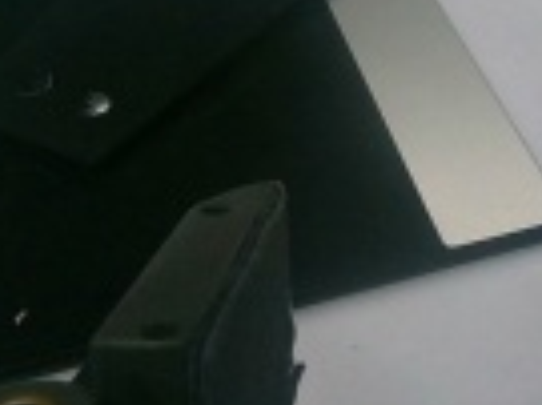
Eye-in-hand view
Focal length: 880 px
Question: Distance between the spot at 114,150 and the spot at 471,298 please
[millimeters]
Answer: 85 mm

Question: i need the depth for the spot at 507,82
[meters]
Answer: 0.216 m

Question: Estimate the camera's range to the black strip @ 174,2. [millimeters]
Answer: 234 mm

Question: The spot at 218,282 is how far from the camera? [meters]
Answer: 0.080 m

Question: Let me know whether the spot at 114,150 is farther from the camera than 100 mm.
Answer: Yes

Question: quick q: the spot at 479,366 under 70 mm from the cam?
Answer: No

